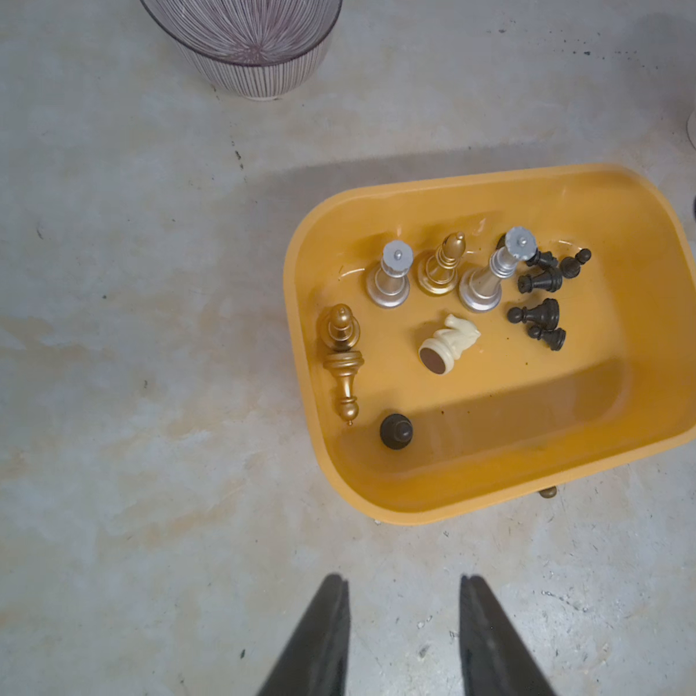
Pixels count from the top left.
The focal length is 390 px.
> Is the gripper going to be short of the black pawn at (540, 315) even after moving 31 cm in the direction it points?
No.
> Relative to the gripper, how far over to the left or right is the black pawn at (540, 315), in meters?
0.104 right
